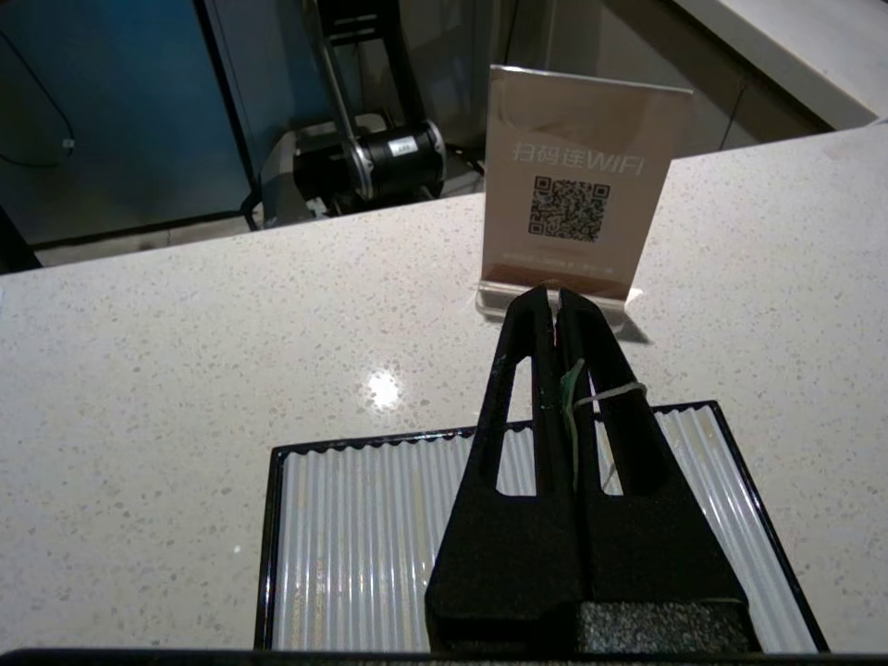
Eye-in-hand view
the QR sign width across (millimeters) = 44
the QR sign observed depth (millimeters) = 357
